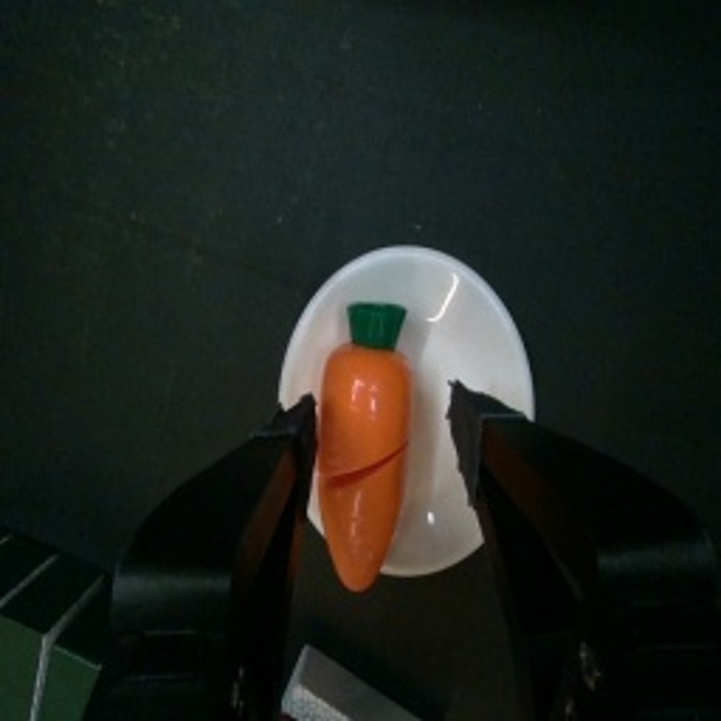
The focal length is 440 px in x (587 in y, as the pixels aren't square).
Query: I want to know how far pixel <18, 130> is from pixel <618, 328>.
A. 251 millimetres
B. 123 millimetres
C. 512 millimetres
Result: A. 251 millimetres
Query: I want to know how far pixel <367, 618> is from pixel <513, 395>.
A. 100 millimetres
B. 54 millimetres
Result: A. 100 millimetres
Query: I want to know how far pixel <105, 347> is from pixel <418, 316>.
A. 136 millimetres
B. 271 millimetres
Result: A. 136 millimetres
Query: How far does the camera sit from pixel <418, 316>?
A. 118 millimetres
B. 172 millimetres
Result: B. 172 millimetres
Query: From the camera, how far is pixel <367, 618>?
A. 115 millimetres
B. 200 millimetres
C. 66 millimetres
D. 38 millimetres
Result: B. 200 millimetres
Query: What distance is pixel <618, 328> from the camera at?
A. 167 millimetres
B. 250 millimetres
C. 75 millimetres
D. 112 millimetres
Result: A. 167 millimetres
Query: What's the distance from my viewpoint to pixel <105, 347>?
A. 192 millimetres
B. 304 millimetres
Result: A. 192 millimetres
